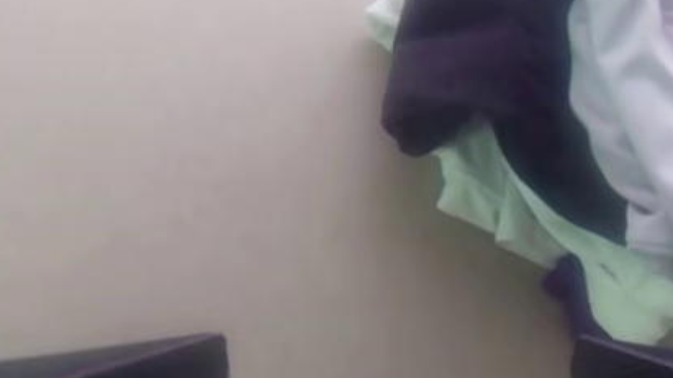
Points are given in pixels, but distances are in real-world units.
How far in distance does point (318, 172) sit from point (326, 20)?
0.380 feet

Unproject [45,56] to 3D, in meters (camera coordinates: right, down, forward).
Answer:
(-0.195, -0.088, 0.330)

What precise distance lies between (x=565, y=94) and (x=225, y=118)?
0.198 meters

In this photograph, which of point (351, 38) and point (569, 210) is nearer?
point (569, 210)

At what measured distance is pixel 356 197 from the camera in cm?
33.8

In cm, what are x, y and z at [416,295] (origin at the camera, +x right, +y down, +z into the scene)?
(4.6, 6.2, 32.4)

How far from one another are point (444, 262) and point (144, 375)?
272mm

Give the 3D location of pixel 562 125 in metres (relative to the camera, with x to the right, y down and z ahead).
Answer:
(0.113, -0.033, 0.266)

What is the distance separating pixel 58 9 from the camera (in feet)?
1.130

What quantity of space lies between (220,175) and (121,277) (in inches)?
3.24

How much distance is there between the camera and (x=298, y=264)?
0.317 m

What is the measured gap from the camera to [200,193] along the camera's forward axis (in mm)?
320

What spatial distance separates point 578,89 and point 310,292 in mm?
182

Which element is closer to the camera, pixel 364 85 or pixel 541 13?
pixel 541 13

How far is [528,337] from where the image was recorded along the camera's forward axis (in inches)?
12.87

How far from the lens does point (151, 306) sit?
29.2 cm

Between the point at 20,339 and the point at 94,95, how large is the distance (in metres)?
0.153

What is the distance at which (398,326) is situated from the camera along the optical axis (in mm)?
315

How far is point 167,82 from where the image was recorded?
34.1 cm

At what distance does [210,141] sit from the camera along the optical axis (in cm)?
33.3
